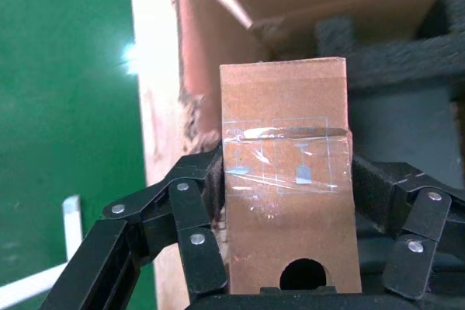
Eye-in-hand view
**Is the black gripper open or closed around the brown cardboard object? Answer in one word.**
Closed

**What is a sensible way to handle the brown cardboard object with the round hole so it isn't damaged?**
Grip its sides gently, without crushing

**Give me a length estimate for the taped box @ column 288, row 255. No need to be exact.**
3 in

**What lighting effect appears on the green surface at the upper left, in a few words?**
A bright spot of glare

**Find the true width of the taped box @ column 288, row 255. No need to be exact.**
2 in

